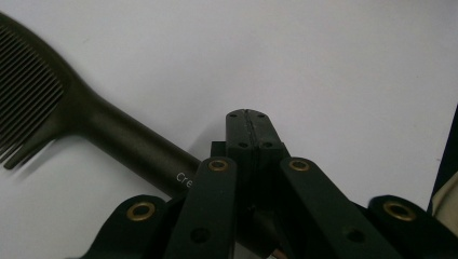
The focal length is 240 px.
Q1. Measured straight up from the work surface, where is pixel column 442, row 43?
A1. 0.0 centimeters.

